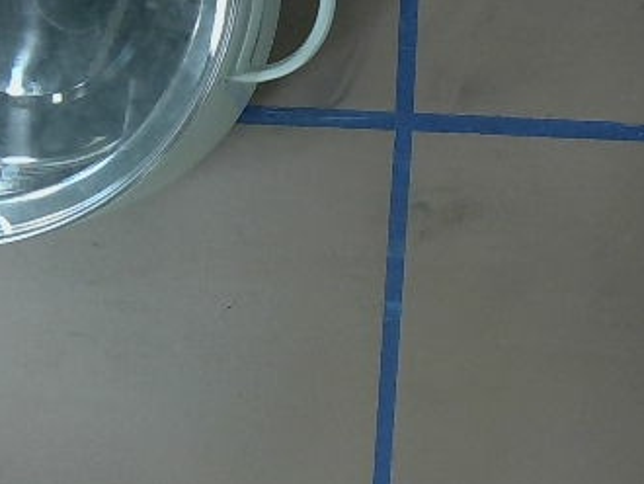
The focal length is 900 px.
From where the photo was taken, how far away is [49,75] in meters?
0.42

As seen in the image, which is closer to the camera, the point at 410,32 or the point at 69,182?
the point at 69,182

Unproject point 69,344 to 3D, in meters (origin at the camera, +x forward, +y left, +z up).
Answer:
(0.524, 0.143, -0.058)

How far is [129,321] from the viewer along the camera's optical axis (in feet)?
1.70

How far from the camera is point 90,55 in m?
0.42

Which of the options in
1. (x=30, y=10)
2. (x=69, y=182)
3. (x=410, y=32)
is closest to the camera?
(x=69, y=182)

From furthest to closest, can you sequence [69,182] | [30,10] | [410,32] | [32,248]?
1. [32,248]
2. [410,32]
3. [30,10]
4. [69,182]

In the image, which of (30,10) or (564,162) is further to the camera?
(564,162)

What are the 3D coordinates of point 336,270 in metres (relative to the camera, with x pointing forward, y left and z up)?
(0.505, -0.008, -0.016)

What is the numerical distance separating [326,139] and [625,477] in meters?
0.26

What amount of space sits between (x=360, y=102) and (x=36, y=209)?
0.19m

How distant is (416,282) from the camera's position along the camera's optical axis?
0.50m

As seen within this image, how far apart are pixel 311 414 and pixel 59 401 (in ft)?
0.48

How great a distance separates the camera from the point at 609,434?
0.51 meters

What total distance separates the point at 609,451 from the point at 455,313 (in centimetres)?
12.2

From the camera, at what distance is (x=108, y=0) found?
0.42m

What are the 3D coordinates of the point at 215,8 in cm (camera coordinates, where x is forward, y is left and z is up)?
(35.6, 4.2, 9.2)

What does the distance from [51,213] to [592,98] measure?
28.2cm

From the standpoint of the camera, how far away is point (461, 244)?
1.630 ft

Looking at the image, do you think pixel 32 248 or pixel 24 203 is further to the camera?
pixel 32 248

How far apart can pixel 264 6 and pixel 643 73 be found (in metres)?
0.22

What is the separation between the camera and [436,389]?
1.690 feet

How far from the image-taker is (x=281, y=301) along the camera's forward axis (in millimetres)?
510
